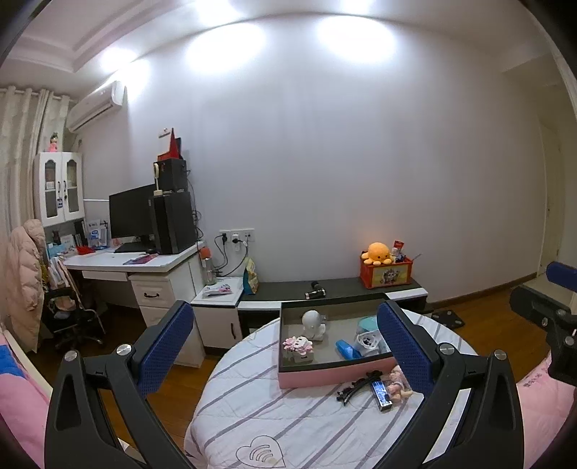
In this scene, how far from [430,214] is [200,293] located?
5.612 ft

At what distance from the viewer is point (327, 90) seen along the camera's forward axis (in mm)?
1259

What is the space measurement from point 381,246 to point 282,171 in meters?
0.79

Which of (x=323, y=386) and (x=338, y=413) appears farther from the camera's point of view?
(x=323, y=386)

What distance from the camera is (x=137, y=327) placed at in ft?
5.16

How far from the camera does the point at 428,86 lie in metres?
1.16

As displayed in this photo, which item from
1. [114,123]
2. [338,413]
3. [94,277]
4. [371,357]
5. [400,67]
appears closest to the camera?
[338,413]

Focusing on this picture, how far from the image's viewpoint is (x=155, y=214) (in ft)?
3.82

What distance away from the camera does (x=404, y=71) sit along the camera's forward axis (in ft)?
3.80

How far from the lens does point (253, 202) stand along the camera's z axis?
1460mm

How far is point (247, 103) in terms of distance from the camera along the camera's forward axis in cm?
131.6

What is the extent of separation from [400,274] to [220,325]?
1.18 metres

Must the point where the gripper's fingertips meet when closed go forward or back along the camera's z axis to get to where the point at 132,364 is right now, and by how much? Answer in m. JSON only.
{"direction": "back", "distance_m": 0.073}

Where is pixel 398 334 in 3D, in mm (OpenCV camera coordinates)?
(51, 43, 82)

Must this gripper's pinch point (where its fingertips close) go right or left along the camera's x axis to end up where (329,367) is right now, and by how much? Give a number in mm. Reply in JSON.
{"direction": "right", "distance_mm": 78}

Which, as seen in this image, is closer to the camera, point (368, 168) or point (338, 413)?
point (338, 413)

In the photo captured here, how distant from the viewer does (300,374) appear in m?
0.32

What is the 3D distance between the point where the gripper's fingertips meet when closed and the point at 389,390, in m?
0.30

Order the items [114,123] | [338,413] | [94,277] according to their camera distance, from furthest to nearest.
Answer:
[114,123]
[94,277]
[338,413]

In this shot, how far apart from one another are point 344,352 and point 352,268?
1.18 metres

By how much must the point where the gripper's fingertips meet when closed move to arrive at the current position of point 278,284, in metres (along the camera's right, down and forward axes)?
(-0.032, 0.288, 1.380)

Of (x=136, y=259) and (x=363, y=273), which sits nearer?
(x=136, y=259)

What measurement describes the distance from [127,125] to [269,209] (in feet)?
4.90

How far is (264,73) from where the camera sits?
1.26 meters

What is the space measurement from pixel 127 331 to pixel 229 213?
1429 millimetres

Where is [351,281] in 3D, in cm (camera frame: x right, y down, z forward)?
(46.5, 30.1, 144.1)

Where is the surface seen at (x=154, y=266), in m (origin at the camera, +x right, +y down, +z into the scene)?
(-0.671, 0.153, 1.018)
